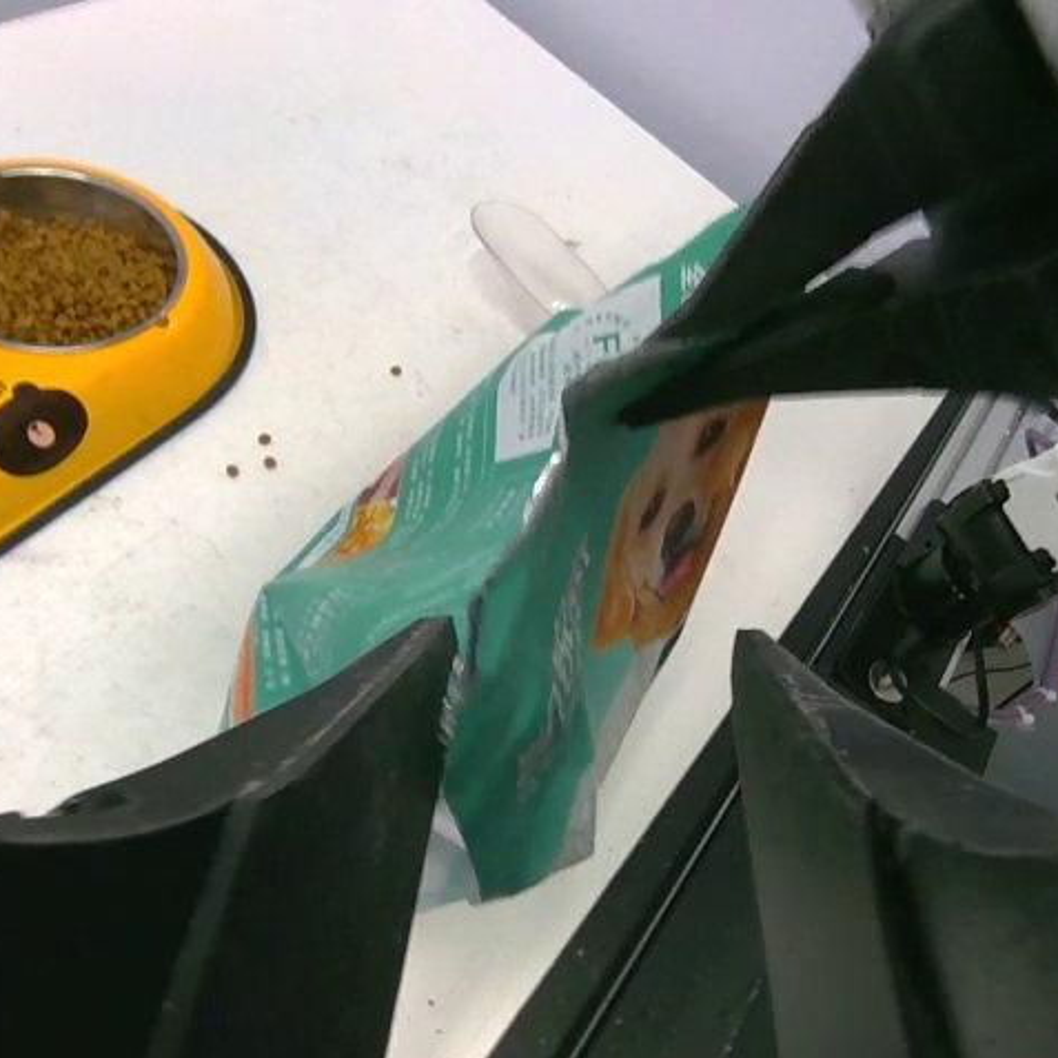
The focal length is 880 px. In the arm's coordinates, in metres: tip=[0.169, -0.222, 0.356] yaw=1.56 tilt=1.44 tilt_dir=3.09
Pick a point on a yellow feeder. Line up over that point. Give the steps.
Yellow feeder: at (29, 426)
Spot straight below the gripper: (373, 919)
Offset right in the image ~ -0.215 m
Offset up in the image ~ 0.215 m
Image right, in the arm's axes = (cos(yaw), sin(yaw)) = (cos(1.56), sin(1.56)) = (0.011, 1.000)
Image up, in the arm's axes = (-sin(yaw), cos(yaw)) = (-1.000, 0.011)
Move = offset right * image right + offset up * image up = -0.215 * (0.011, 1.000) + 0.215 * (-1.000, 0.011) = (-0.217, -0.213) m
Goal = tip + move = (0.169, -0.222) + (-0.217, -0.213) = (-0.048, -0.435) m
Distance to move = sqrt((-0.217)**2 + (-0.213)**2) = 0.304 m
Lined up already (within 0.02 m)? 0.304 >= 0.02, so no
